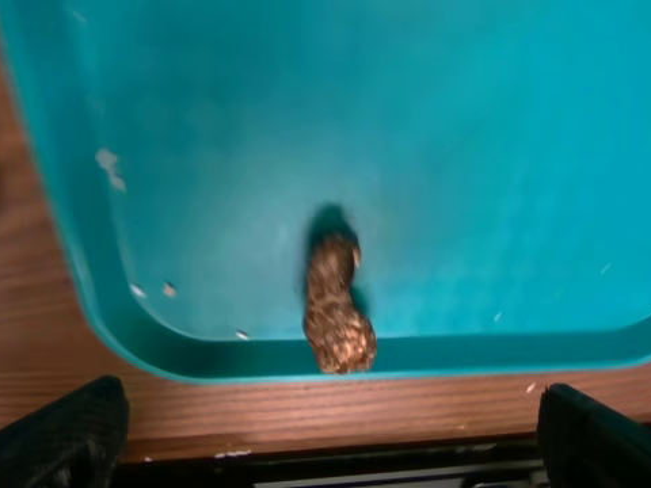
Aligning the TCP with the teal tray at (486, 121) requires a shift to the right.
Ignoring sideways offset, the teal tray is ahead of the fingertips along the gripper's axis by 10.2 centimeters.
For the jaws to point directly at the teal tray, the camera frame direction is up.
